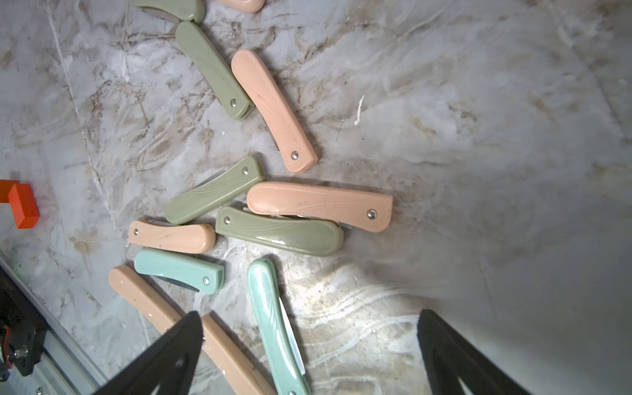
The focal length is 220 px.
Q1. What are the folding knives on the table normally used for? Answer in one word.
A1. Cutting

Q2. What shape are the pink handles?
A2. They are long and narrow, and some have a rounded end.

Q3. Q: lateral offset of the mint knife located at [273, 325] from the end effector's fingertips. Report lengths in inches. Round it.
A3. Should be 1 inch to the left.

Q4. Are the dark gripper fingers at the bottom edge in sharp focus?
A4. No, the dark gripper fingers are blurry.

